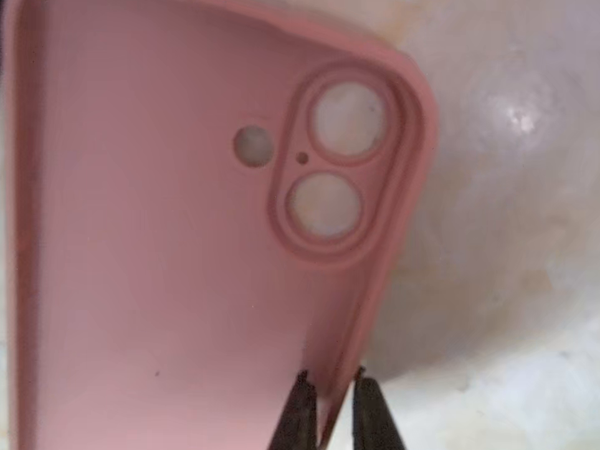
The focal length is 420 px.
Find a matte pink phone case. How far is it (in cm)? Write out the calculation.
Position in the image: (179, 300)
Opposite edges: (12, 258), (398, 247)
Size in the image = sqrt((398 - 12)^2 + (258 - 247)^2) = 386 px
Physical size ≈ 8.4 cm
Distance from the camera = focal length * physical size / size in the image = 420 * 8.4 / 386 = 9.1 cm
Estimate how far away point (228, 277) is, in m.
0.092
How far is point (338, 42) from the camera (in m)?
0.073
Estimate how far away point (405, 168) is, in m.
0.082
